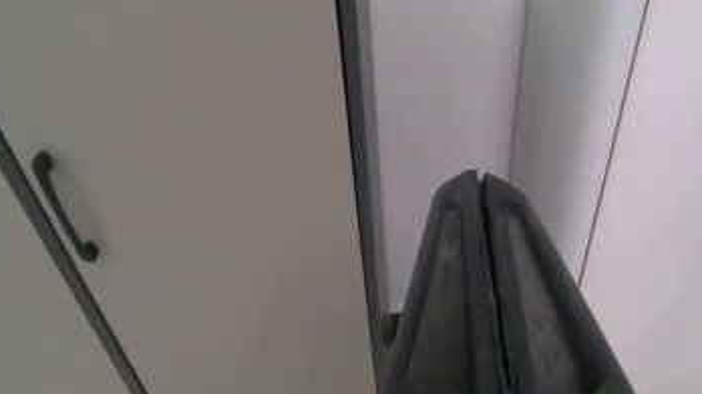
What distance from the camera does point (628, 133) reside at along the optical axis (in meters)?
0.43

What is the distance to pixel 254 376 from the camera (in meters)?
0.63

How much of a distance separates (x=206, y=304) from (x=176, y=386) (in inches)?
5.14

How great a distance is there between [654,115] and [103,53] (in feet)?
1.16

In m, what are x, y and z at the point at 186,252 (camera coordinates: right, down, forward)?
(-0.126, 0.044, 0.525)

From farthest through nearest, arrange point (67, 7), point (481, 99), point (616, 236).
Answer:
point (481, 99) > point (616, 236) > point (67, 7)

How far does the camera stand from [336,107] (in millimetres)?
436

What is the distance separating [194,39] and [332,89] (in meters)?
0.09

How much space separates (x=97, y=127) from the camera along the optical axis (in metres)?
0.45

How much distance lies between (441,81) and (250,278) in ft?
1.02

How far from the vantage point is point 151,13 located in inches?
15.63

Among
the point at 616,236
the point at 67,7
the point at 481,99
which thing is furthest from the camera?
the point at 481,99

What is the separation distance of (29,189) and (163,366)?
0.718 ft

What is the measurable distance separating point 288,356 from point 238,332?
0.184ft

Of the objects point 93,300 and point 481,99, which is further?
point 481,99

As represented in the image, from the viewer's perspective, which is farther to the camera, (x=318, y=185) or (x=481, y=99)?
(x=481, y=99)

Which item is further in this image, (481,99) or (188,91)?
(481,99)

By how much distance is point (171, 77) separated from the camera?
1.391 feet

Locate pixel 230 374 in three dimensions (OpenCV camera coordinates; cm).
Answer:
(-11.2, 17.0, 63.3)

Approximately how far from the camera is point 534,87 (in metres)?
0.62

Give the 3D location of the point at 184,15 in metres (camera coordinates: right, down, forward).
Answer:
(-0.095, -0.105, 0.397)

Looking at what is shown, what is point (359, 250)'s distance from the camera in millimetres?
524

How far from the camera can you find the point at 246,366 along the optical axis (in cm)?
62.3
